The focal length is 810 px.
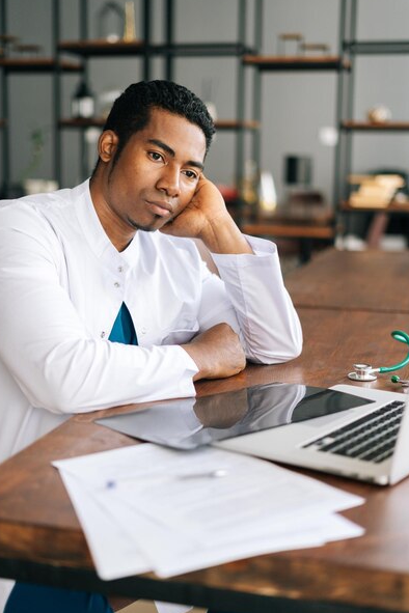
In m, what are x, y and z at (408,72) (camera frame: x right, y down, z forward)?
(2.24, -2.58, 8.91)

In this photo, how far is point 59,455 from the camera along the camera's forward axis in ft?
3.13

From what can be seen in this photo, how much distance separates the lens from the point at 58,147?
21.1 feet

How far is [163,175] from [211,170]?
328 inches

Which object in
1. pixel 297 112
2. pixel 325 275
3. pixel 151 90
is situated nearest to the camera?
pixel 151 90

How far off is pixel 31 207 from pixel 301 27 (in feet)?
27.9

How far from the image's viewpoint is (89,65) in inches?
397

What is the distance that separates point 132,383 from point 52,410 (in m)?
0.12

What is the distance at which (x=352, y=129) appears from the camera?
584 cm

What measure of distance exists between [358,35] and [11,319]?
8737 millimetres

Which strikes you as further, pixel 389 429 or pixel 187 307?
pixel 187 307

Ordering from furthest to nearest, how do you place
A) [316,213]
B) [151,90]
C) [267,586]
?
[316,213] > [151,90] > [267,586]

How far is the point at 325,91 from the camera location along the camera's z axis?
9287 mm

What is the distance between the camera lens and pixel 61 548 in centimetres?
76

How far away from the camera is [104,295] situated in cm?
146

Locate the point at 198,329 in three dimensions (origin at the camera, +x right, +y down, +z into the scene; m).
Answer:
(-0.01, 0.05, 1.69)

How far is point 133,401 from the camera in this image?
1.21m

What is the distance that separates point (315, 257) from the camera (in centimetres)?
335

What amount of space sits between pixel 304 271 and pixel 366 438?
195cm

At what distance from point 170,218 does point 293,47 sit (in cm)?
816

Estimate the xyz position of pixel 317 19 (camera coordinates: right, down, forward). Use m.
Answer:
(1.28, -3.27, 9.23)

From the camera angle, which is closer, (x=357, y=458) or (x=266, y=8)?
(x=357, y=458)
